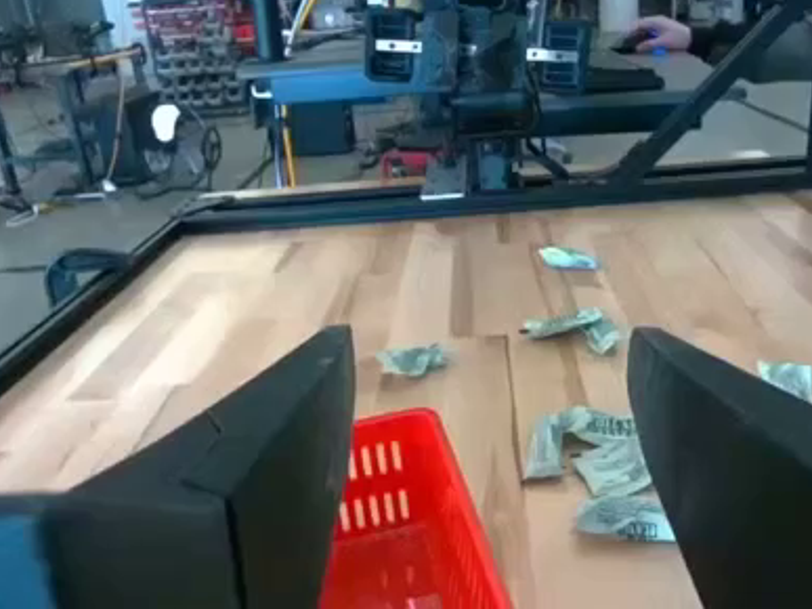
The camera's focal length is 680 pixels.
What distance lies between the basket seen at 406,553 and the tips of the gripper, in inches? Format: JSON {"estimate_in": 7.5}
